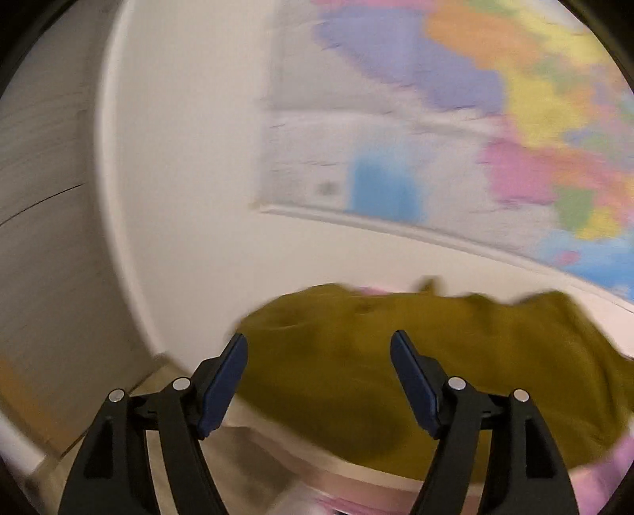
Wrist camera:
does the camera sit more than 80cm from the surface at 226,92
no
